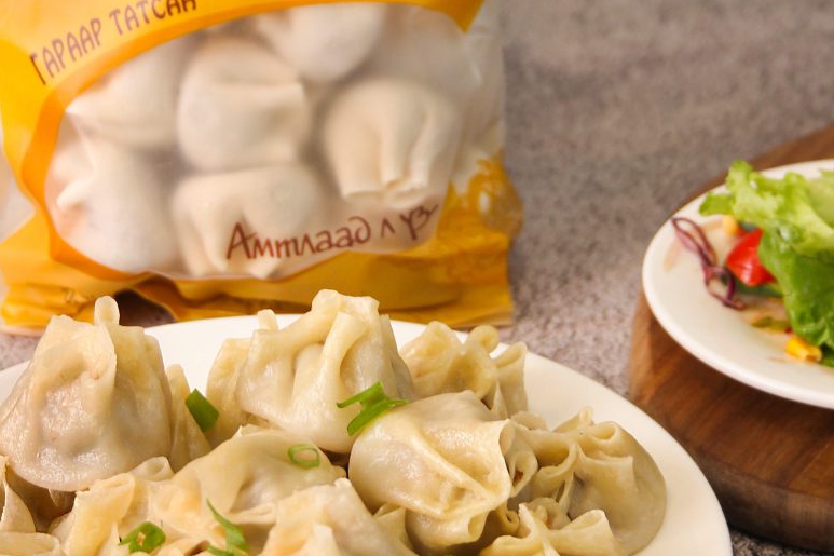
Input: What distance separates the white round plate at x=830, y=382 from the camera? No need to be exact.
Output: Approximately 982 millimeters
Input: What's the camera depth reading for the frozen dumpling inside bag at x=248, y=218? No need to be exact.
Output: Approximately 1059 millimeters
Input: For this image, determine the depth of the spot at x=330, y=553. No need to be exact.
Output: Approximately 830 millimeters
